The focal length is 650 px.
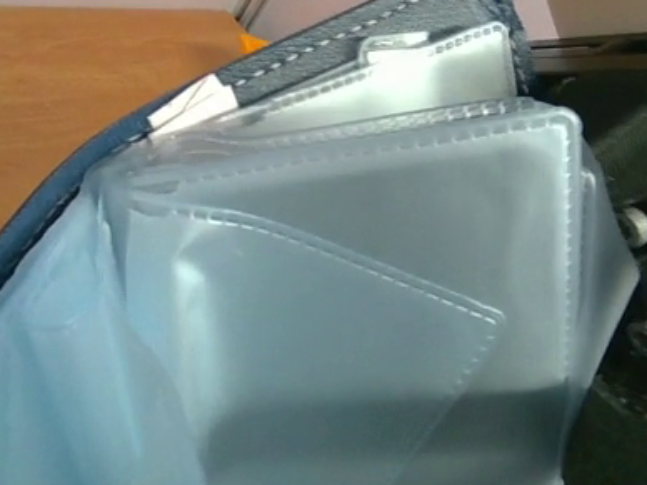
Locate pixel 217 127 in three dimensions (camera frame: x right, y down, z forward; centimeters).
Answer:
(-1.5, -1.6, 8.8)

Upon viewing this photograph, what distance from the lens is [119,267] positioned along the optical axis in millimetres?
77

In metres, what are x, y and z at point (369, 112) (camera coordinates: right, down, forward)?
(0.007, -0.019, 0.094)

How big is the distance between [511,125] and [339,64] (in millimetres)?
27

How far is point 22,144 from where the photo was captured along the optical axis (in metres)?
0.562

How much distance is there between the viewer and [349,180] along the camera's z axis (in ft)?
0.258

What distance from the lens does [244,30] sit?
3.091 ft

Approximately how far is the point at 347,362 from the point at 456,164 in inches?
1.11

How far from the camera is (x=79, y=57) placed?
684mm

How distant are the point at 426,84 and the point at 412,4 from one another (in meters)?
0.013

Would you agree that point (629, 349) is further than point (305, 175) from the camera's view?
Yes

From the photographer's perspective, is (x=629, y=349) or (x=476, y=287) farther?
(x=629, y=349)

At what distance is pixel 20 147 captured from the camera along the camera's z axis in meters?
0.558

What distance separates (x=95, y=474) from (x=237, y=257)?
0.107ft

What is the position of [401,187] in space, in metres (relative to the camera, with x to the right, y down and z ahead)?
(0.009, -0.007, 0.080)

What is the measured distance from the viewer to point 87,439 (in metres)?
0.080

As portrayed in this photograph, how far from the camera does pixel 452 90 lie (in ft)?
0.329

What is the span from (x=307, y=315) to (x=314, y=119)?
0.028 m

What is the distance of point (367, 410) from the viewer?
87 mm

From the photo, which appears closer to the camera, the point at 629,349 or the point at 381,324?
the point at 381,324
